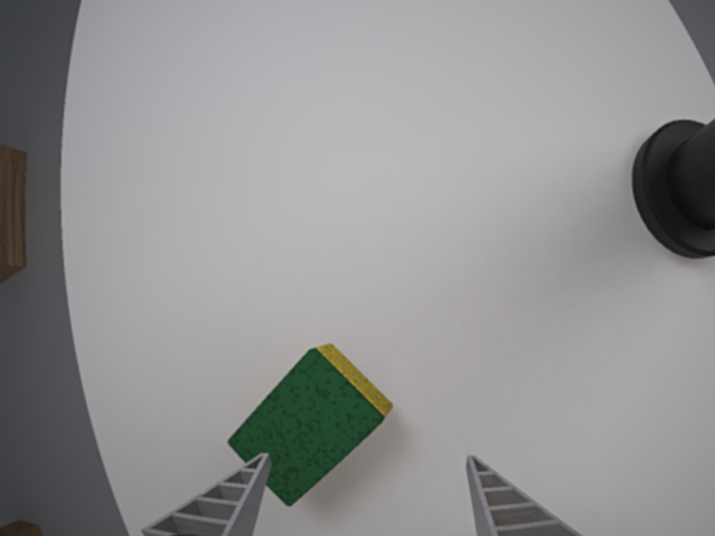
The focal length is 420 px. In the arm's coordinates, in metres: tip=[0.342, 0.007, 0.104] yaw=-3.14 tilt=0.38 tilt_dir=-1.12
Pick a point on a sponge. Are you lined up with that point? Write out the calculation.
Sponge: at (311, 422)
Going straight down, the gripper lands at: (403, 404)
Error right in the picture ≈ -0.048 m
Error up in the picture ≈ -0.005 m
Picture right, in the arm's axes = (cos(yaw), sin(yaw)) = (cos(-3.14), sin(-3.14)) = (-1.000, -0.002)
Picture up, in the arm's axes = (-sin(yaw), cos(yaw)) = (0.002, -1.000)
Move = error right × picture right + error up × picture up = -0.048 × (-1.000, -0.002) + (-0.005) × (0.002, -1.000) = (0.048, 0.005) m
New position = tip + move = (0.342, 0.007) + (0.048, 0.005) = (0.390, 0.012) m
Distance to move = √(0.048² + 0.005²) = 0.048 m
Lined up (within 0.02 m)? 0.048 ≥ 0.02, so no
